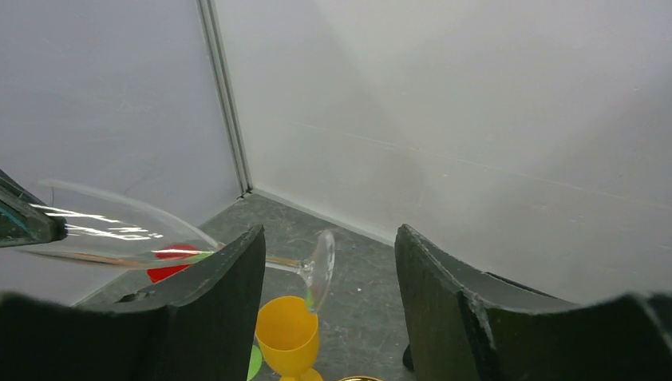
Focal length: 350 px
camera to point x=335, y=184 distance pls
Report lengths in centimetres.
Approximately 85.6 cm.
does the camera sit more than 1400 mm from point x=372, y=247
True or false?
False
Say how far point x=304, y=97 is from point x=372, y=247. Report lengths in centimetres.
It comes to 37.6 cm.
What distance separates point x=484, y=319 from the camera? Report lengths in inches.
Looks like 2.5 in.
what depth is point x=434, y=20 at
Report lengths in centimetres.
Roughly 55.9 cm.
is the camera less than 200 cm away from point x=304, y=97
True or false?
True
